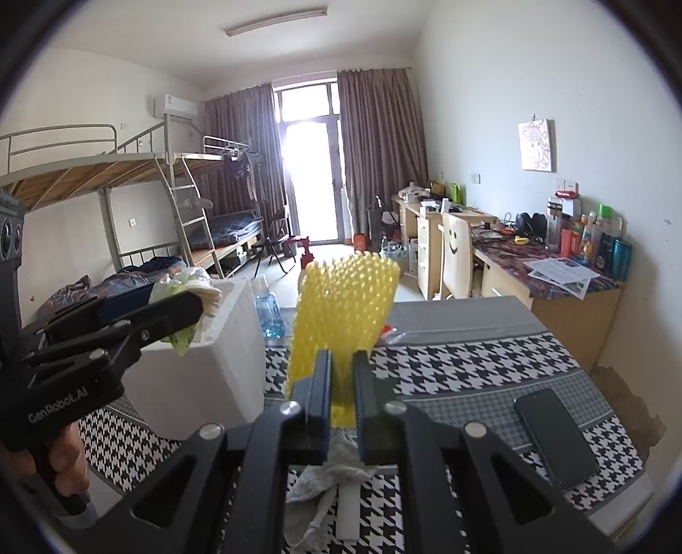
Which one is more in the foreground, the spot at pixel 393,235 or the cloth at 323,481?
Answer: The cloth at 323,481.
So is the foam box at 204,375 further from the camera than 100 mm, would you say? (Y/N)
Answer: Y.
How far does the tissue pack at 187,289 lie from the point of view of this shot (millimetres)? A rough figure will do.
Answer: 123 mm.
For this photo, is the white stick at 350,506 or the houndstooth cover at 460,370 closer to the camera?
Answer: The white stick.
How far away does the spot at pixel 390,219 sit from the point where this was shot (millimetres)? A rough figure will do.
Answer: 3109 mm.
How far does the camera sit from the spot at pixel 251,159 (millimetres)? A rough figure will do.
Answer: 3085 mm.
